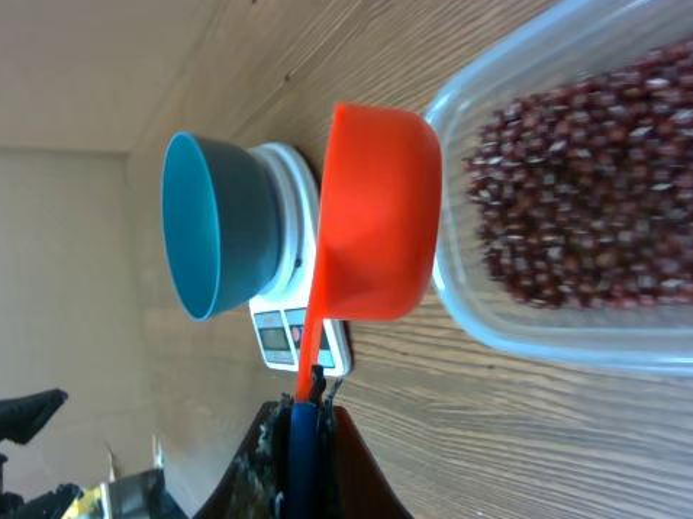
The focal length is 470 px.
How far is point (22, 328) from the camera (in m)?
1.026
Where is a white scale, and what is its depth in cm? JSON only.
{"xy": [279, 303], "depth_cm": 45.7}
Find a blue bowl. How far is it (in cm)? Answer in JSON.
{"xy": [221, 215], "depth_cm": 34.9}
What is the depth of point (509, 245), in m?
0.208
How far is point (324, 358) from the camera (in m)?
0.409
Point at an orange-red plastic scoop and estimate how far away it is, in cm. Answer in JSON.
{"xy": [382, 179], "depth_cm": 11.5}
